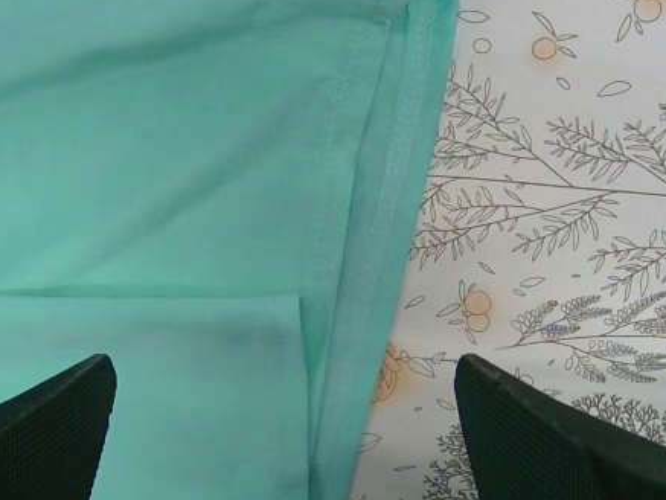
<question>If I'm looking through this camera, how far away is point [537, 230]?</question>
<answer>~23 centimeters</answer>
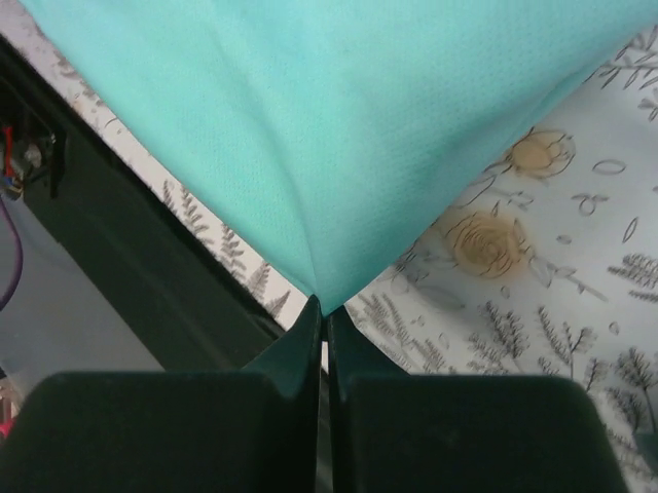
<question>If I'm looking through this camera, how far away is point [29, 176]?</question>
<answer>~36 centimeters</answer>
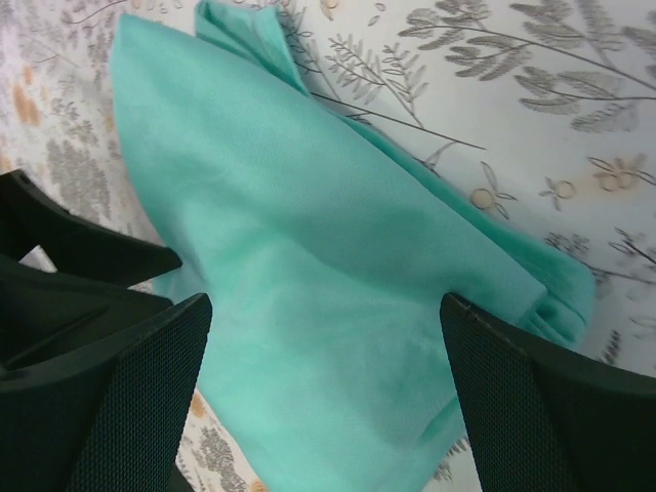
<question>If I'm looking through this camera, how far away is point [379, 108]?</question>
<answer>~17 centimeters</answer>
